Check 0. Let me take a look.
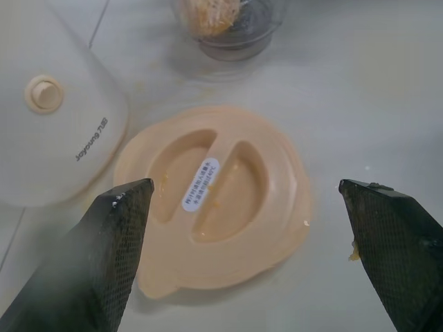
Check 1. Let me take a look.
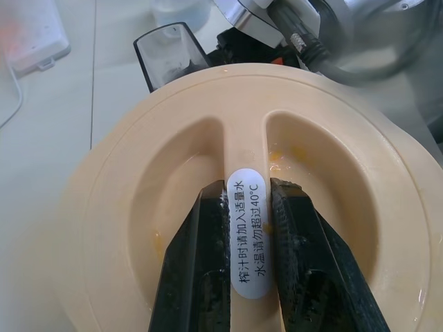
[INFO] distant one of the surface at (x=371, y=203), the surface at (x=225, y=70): The surface at (x=225, y=70).
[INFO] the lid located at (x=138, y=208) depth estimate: 11 cm.
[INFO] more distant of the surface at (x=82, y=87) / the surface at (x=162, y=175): The surface at (x=82, y=87).
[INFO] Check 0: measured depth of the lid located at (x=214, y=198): 17 cm.
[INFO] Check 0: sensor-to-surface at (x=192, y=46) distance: 27 cm.
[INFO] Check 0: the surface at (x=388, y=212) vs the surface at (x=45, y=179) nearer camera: The surface at (x=388, y=212).
